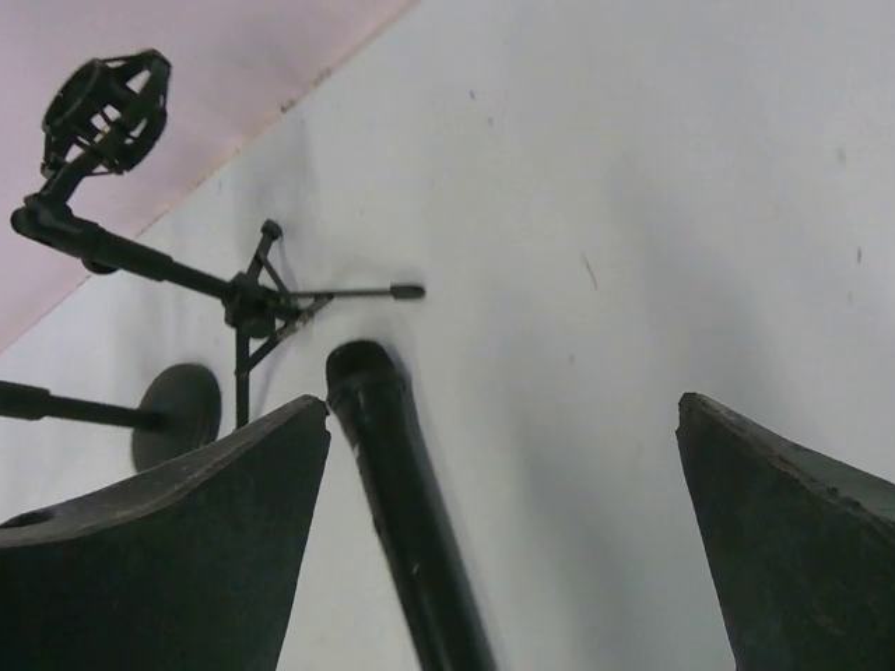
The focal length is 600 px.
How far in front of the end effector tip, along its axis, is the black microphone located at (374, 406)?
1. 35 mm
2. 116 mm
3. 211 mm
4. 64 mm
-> 2
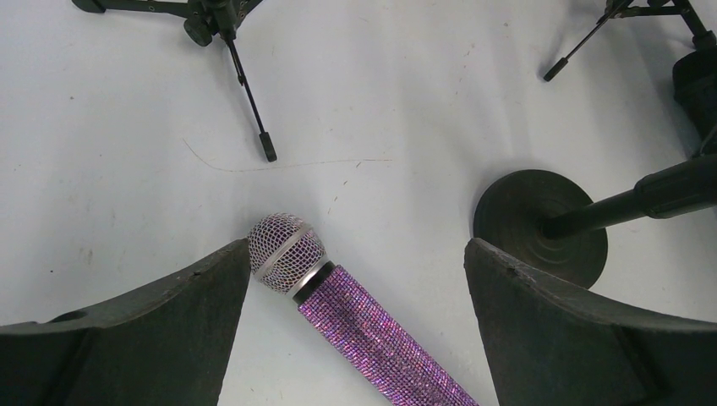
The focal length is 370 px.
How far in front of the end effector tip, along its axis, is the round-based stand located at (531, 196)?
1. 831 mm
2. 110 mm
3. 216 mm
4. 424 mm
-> 2
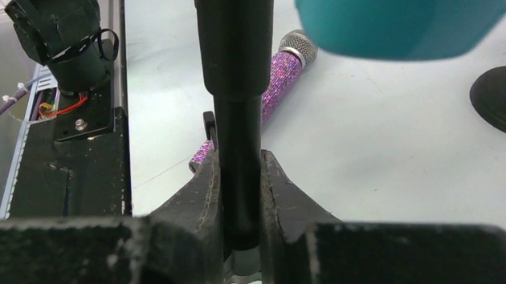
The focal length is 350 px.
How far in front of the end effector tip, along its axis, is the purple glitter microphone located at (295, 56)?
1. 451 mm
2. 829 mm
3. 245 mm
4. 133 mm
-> 3
